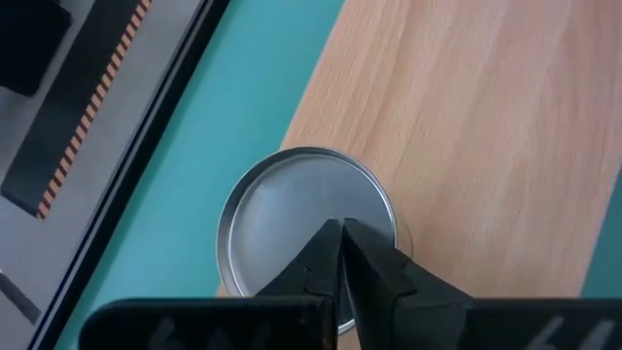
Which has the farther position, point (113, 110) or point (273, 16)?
point (113, 110)

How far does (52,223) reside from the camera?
1417 mm

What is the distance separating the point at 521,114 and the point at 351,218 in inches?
5.35

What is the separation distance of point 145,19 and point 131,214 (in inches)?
63.76

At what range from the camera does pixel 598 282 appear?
184 millimetres

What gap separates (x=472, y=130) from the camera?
187mm

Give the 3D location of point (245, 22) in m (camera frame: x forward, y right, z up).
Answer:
(0.320, -0.070, 0.158)

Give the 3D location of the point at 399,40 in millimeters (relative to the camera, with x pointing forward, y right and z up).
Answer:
(215, 59, 94)

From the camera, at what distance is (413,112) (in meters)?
0.20

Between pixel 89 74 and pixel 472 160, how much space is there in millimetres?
1926

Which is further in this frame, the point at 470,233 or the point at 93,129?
the point at 93,129

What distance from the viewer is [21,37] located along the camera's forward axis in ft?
5.44

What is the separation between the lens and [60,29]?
70.16 inches

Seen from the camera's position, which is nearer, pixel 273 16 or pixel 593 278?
pixel 593 278

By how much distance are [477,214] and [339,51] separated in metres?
0.14

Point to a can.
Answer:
(306, 228)

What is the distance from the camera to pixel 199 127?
31.0cm

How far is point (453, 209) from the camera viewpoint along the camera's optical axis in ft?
0.59
